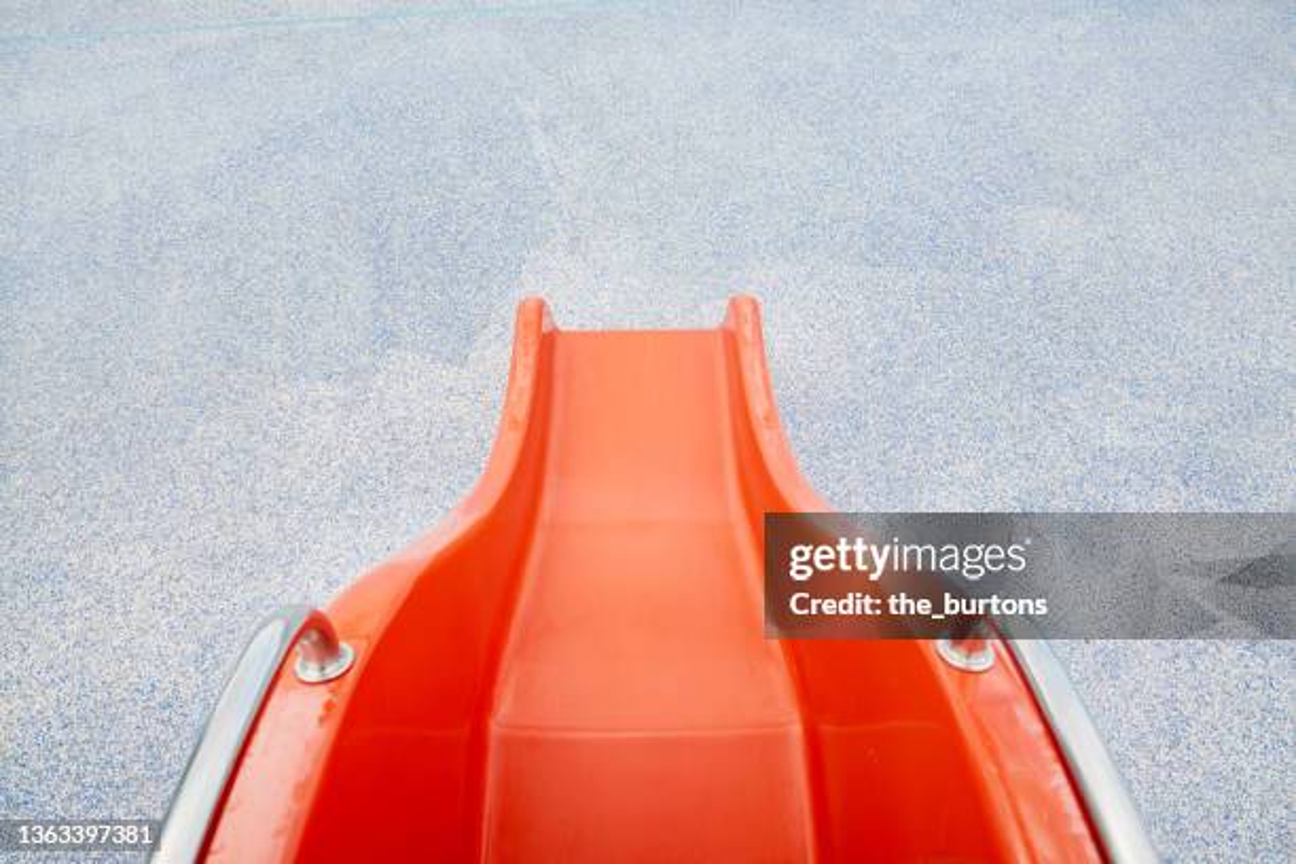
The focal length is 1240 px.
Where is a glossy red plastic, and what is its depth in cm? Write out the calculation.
Position in the image: (634, 659)
Edges: (284, 672), (1034, 704)
Apparent size = √((1034 − 284)² + (704 − 672)²) = 751 px
Actual size ≈ 55.0 cm
Distance = focal length × actual size ÷ apparent size = 1240 × 55.0 ÷ 751 = 90.8 cm
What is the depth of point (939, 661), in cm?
72.7
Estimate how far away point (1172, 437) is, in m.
1.358
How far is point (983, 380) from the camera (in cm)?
143.0
